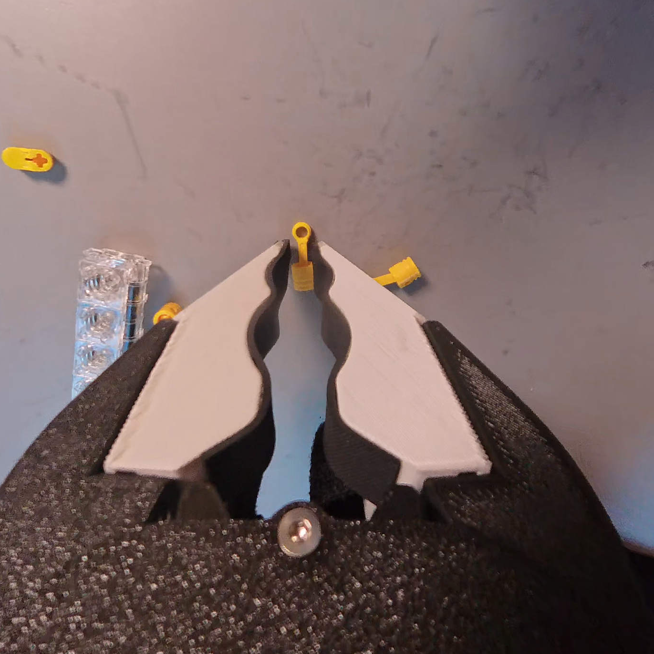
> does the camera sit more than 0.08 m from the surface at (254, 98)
yes
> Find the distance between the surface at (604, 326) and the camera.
0.179 m
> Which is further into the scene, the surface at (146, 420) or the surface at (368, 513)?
the surface at (368, 513)
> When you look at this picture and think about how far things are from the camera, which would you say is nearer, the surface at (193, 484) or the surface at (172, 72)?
the surface at (193, 484)
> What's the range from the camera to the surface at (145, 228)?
0.147 m
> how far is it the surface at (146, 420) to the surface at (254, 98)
0.116 m
